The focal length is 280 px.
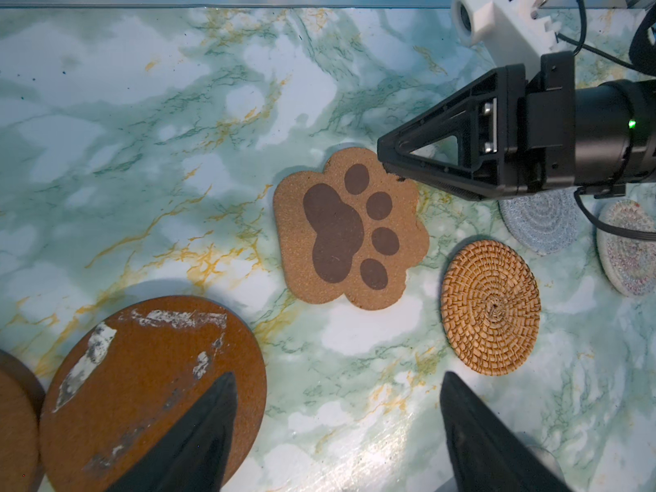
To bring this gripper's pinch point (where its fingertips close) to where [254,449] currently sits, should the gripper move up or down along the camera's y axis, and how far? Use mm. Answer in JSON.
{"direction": "down", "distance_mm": 74}

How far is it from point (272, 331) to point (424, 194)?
0.527ft

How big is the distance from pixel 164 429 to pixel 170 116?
0.178 metres

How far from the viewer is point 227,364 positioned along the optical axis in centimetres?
17.2

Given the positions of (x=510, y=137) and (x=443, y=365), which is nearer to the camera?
(x=510, y=137)

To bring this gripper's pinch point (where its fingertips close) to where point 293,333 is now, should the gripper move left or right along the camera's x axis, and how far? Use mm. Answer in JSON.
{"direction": "left", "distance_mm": 26}

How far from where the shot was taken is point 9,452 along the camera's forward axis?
14.4cm

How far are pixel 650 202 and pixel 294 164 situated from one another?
45.2cm

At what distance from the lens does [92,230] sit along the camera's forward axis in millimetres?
168

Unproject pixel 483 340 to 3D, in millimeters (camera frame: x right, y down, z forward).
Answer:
(131, 73, 232)

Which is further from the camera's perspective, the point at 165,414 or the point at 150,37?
the point at 150,37

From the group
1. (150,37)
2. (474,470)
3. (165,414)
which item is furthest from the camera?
(150,37)

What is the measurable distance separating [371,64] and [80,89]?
21.1cm

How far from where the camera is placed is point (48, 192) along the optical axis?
16.4 centimetres

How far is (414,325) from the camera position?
221 mm

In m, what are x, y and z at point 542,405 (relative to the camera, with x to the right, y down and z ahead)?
(0.193, 0.134, 0.250)

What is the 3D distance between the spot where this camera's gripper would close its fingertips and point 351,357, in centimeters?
11.2

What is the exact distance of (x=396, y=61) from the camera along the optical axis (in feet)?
0.788

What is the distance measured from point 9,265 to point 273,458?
0.183 meters

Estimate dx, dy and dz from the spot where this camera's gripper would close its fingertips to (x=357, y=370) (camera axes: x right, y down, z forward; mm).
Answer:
(19, 39, 107)

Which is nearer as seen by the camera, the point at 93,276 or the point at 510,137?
the point at 510,137

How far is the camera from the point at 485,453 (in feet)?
0.226

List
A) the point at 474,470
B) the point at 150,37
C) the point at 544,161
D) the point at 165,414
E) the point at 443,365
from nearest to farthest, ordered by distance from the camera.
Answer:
the point at 474,470, the point at 544,161, the point at 165,414, the point at 150,37, the point at 443,365

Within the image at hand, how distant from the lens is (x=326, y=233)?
0.665 feet

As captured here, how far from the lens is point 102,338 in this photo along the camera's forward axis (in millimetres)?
156

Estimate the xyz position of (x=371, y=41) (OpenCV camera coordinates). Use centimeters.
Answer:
(3.9, -17.1, 23.5)

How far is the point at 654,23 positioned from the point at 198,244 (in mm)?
295
